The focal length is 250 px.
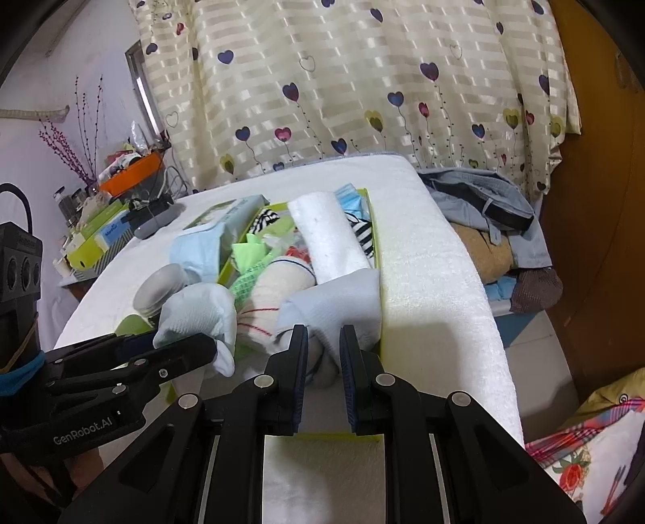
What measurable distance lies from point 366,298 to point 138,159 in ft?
3.273

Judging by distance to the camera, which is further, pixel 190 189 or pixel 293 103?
pixel 190 189

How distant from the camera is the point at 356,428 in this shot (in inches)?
2.63

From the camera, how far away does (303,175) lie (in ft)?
1.646

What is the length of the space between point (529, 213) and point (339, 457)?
623 millimetres

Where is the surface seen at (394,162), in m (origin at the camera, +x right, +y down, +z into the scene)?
(0.149, -0.218, 0.453)

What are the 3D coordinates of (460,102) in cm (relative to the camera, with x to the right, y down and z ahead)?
(42.0, -50.4, 53.3)

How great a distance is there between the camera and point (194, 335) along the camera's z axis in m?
0.127

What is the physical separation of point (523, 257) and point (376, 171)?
408 mm

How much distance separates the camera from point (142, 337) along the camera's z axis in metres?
0.126

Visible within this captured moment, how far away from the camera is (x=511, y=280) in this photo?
50.6 centimetres

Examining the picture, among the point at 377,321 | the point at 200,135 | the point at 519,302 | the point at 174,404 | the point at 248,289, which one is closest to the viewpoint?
the point at 174,404

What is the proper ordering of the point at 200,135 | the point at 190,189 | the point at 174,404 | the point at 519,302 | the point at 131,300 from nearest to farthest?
the point at 174,404, the point at 131,300, the point at 519,302, the point at 200,135, the point at 190,189

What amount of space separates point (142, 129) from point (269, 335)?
1.079m

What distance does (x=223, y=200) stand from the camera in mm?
526

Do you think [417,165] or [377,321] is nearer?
[377,321]

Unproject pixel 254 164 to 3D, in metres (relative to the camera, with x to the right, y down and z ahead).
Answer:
(-0.209, -0.334, 0.712)

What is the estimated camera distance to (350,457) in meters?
0.119

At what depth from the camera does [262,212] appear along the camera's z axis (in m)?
0.313

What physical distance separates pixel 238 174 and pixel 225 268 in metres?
0.592

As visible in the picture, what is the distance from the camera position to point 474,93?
491mm

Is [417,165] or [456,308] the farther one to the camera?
[417,165]

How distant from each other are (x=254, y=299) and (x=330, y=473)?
13.1 cm
